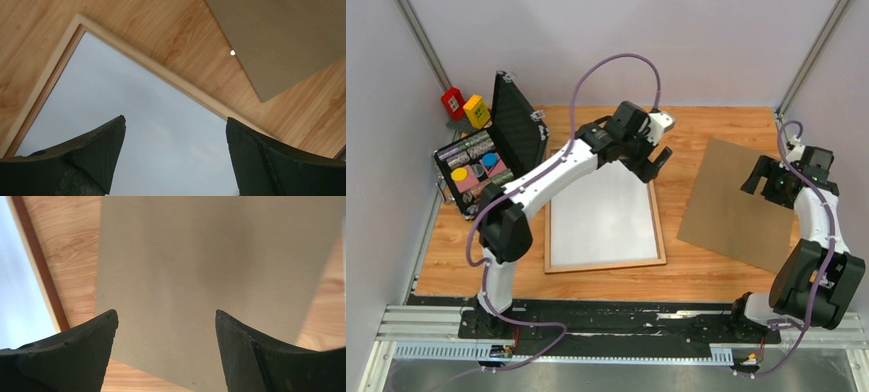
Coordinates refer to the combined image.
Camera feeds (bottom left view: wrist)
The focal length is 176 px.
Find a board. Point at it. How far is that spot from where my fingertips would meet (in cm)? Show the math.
Where the fingertips would meet: pixel (164, 314), depth: about 14.9 cm
Board: pixel (204, 257), depth: about 23.5 cm
Forward = object depth - fingertip depth = 23.5 - 14.9 = 8.6 cm
Right of the fingertips: about 5.0 cm
Down from the fingertips: about -6.6 cm
Straight-line distance = sqrt(forward^2 + right^2 + down^2) = sqrt(8.6^2 + 5.0^2 + (-6.6)^2) = 11.9 cm
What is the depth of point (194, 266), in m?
0.24
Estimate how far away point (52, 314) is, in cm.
32.3
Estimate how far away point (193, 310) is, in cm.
25.4
